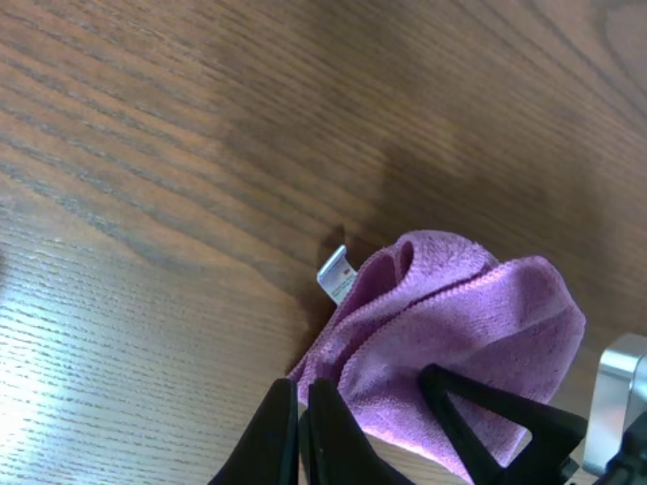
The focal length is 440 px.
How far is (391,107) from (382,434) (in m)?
0.182

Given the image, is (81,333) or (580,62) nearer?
(81,333)

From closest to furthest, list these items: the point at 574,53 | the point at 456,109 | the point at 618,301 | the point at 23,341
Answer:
the point at 23,341, the point at 456,109, the point at 574,53, the point at 618,301

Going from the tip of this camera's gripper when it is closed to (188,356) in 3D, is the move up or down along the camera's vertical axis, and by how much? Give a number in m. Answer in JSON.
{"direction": "down", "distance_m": 0.025}

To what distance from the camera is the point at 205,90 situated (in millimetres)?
215

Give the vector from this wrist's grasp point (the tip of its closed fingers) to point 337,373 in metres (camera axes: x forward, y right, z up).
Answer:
(0.122, 0.014, -0.031)

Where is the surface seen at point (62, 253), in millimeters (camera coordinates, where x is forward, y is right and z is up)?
(198, -123, -5)

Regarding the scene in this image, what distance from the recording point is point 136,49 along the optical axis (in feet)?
0.662

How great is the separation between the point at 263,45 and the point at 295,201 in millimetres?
82

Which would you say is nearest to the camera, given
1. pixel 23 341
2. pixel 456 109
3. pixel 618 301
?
pixel 23 341

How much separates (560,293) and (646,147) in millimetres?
196

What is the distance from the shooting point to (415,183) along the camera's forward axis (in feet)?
0.861

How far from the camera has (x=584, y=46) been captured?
0.976 ft

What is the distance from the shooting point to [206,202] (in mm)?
220

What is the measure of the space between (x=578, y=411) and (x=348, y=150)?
258mm

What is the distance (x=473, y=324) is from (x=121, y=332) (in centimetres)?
17.4

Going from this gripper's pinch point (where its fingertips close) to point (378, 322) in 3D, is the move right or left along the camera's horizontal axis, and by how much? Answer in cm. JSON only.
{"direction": "right", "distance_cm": 3.3}

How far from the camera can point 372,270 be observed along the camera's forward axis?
224 mm

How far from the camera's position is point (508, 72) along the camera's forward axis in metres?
0.278

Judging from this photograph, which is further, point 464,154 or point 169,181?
point 464,154

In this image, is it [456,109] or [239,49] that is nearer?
[239,49]

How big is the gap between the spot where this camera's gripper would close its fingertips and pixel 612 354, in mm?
120

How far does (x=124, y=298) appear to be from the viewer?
210mm

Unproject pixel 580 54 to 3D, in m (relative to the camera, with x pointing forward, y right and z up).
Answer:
(0.297, 0.168, 0.124)

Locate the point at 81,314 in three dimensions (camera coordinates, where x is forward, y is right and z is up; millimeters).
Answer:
(204, -117, -35)

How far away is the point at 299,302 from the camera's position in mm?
243

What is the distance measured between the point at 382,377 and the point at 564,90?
22.2 centimetres
